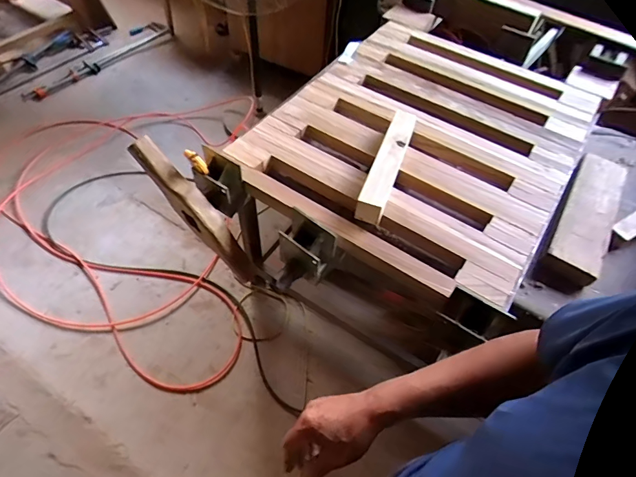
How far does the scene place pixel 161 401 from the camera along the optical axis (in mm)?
1510

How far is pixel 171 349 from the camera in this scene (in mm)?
1661

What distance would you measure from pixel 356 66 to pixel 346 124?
0.996ft

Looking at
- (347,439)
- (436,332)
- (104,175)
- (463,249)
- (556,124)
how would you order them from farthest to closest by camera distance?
(104,175) → (556,124) → (463,249) → (436,332) → (347,439)

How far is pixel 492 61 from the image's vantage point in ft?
4.230

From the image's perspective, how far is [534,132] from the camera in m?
1.087

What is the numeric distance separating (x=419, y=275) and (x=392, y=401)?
1.189 feet

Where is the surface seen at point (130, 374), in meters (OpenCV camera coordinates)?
(-0.733, 0.533, 1.588)

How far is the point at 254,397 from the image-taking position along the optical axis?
60.61 inches

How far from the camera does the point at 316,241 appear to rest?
0.851m

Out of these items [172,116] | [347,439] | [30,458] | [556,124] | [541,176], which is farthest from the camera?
[172,116]

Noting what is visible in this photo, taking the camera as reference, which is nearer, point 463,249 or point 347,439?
point 347,439

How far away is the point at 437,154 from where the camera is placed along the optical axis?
106.2cm

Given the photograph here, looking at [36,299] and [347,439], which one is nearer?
[347,439]

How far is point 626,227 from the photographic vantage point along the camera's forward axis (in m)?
0.986

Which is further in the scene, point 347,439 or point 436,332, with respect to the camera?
point 436,332

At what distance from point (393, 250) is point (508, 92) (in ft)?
2.279

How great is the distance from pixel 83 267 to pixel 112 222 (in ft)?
0.871

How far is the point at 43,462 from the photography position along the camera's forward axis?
1.391 meters

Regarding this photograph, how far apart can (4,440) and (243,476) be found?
2.772ft

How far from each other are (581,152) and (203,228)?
3.321ft

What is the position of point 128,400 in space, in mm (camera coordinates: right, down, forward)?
(-711, 609, 1525)

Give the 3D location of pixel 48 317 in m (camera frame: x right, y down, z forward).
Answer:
(-1.147, 0.334, 1.724)
